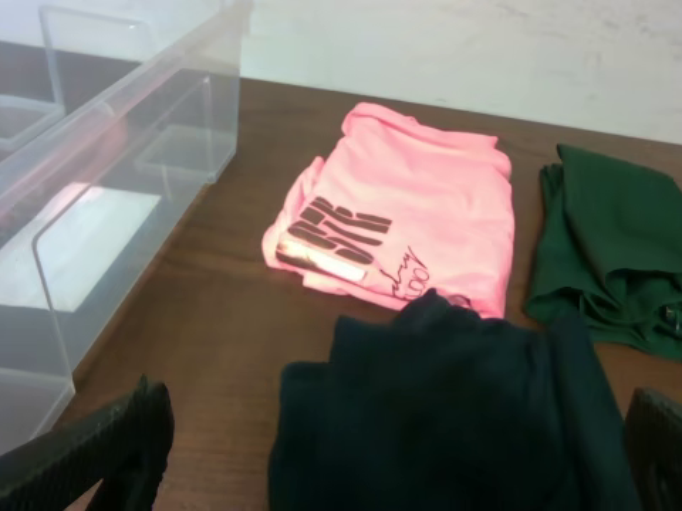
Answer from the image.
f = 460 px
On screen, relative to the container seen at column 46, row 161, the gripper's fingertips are lower.
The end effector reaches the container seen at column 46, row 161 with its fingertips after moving 13.3 centimeters left, 3.1 centimeters up and 9.9 centimeters forward.
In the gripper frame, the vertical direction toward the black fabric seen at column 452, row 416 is down.
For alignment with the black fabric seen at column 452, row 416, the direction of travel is right.
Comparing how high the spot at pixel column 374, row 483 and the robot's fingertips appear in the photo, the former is lower.
